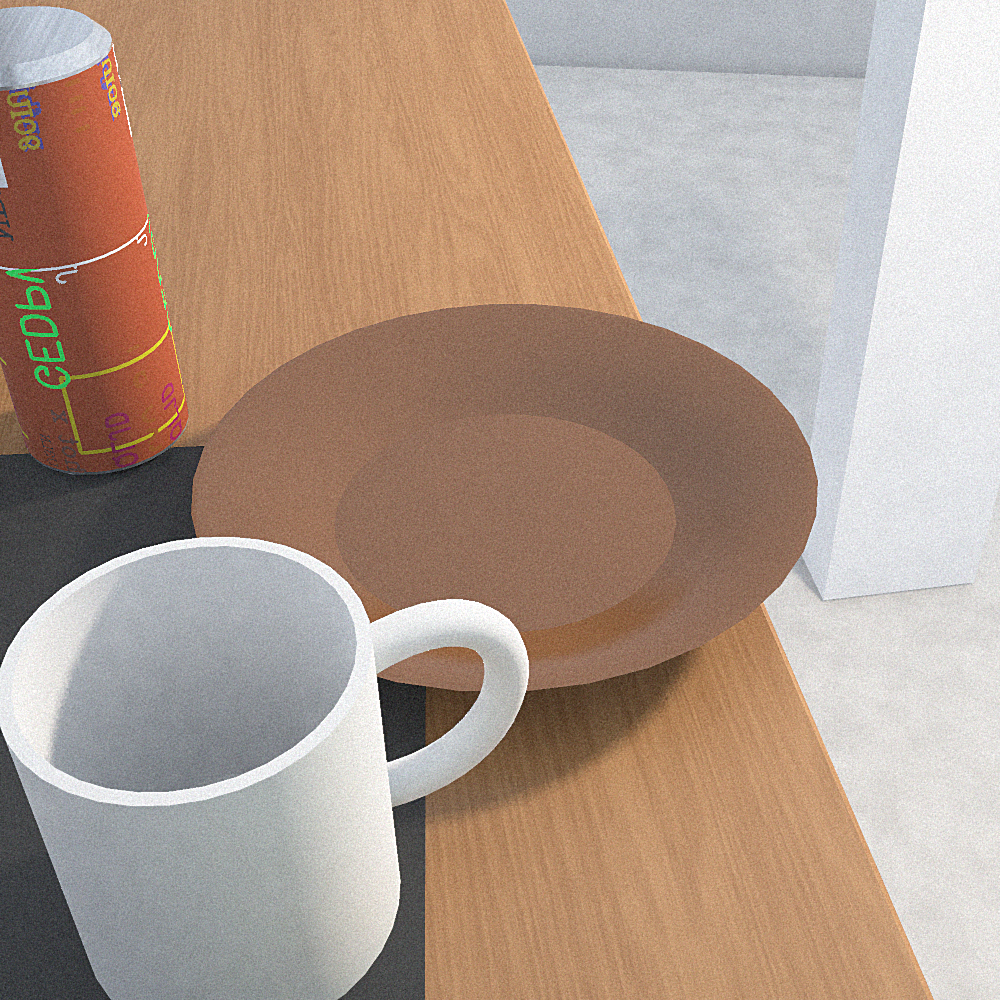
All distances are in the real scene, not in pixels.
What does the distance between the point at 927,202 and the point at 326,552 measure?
1112mm

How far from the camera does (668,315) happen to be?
2220 mm

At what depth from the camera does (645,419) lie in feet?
1.434

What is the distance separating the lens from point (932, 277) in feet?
4.617

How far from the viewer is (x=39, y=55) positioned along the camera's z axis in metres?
0.355

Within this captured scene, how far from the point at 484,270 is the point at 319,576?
0.275m

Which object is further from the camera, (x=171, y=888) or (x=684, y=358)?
(x=684, y=358)

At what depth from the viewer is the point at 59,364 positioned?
15.85 inches

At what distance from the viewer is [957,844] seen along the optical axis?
1.402 metres

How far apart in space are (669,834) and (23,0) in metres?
0.676

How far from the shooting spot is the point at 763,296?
88.95 inches

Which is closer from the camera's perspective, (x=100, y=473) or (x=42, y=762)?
(x=42, y=762)

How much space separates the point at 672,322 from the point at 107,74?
188.2 centimetres

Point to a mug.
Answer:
(216, 707)

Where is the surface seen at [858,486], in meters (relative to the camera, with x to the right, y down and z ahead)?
(0.415, -0.016, 1.574)

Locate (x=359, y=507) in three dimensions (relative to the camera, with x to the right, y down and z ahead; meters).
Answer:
(-0.043, 0.002, 0.413)

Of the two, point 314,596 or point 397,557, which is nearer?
point 314,596

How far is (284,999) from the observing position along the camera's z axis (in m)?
0.279
